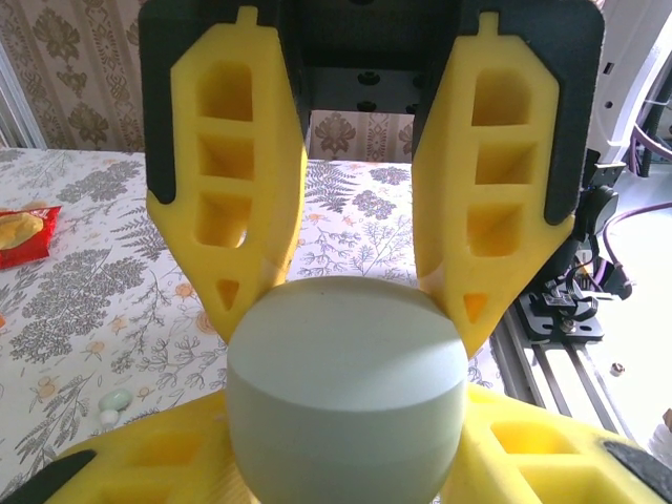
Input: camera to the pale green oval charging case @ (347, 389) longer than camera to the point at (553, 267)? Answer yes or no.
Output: No.
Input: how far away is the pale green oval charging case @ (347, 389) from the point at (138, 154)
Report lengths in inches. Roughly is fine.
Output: About 28 in.
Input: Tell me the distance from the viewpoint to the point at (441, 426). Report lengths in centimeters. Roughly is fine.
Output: About 6 cm.
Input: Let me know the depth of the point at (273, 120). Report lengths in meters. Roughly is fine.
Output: About 0.08 m.
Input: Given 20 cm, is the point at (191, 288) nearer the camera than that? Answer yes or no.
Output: No.
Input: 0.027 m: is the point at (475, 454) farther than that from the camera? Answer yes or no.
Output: Yes.
